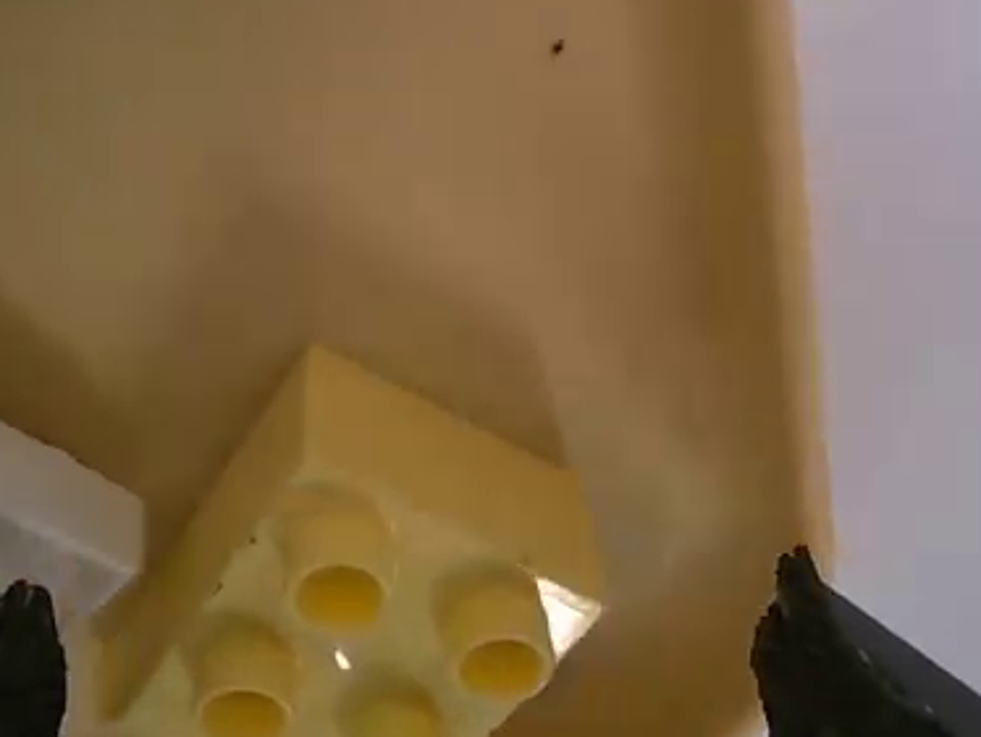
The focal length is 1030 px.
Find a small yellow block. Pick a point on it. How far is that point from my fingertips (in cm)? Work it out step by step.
Where the fingertips would meet: pixel (397, 641), depth ~ 9.5 cm
Small yellow block: pixel (413, 599), depth ~ 9.3 cm
Forward = object depth - fingertip depth = 9.3 - 9.5 = -0.2 cm
Right of the fingertips ~ 0.1 cm
Down from the fingertips ~ -0.4 cm
Distance = sqrt(forward**2 + right**2 + down**2) = sqrt((-0.2)**2 + 0.1**2 + (-0.4)**2) = 0.5 cm
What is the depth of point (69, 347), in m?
0.100
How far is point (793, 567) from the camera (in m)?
0.101
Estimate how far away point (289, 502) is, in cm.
8.8
